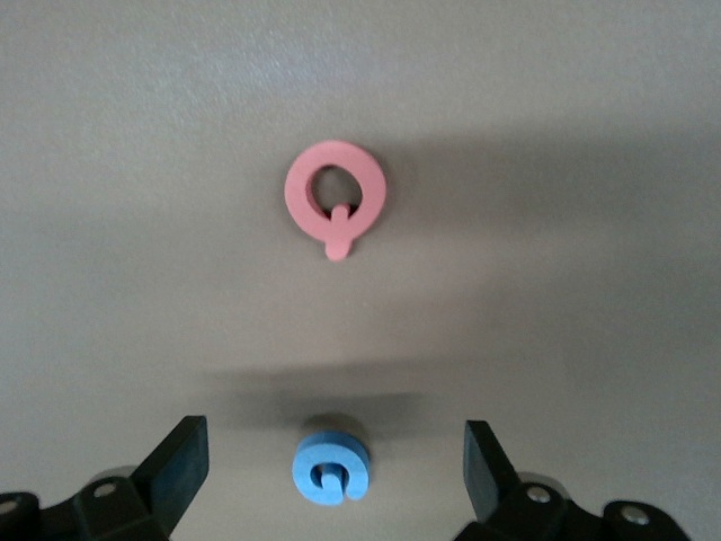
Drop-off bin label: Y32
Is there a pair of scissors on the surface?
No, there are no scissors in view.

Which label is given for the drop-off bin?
The drop-off bin's label is Y32.

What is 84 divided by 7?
It is 12.

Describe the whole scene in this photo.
Two colourful letter-shaped pieces, one pink and one blue, lie on a plain greyish surface with soft shadows across it. Two black gripper fingers reach in from the bottom corners, on either side of the blue piece.

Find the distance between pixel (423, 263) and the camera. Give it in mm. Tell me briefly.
155 mm or so.

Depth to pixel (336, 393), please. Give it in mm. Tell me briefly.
Pixel (336, 393) sits about 175 mm away.

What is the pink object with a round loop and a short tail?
It is a pink letter Q.

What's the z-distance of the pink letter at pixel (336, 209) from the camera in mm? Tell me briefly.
Roughly 145 mm.

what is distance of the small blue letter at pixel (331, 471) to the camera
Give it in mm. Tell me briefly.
I'd say 181 mm.

